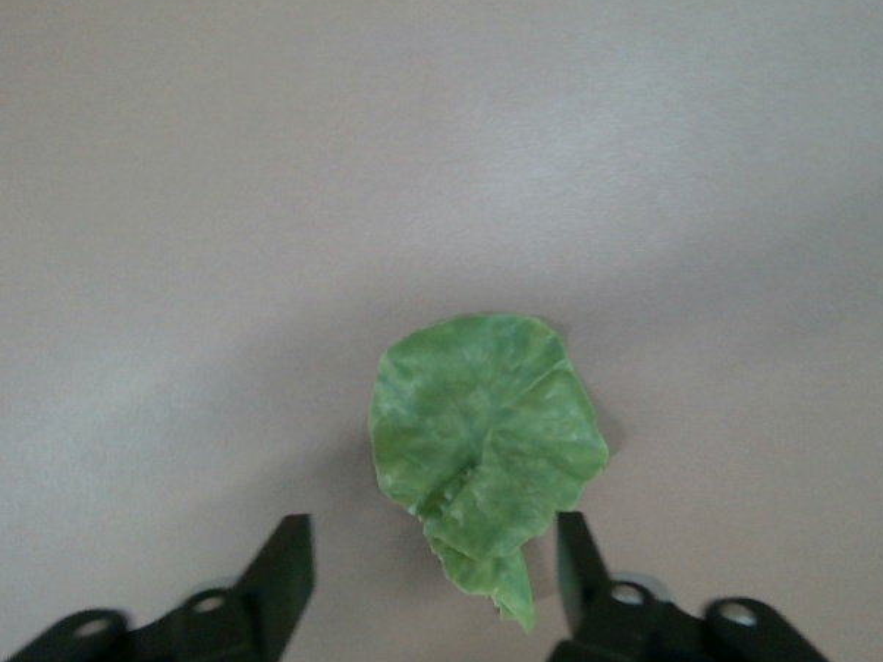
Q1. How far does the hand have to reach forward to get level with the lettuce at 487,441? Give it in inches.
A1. Around 4.1 inches

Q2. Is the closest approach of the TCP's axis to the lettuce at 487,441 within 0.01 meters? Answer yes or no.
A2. No

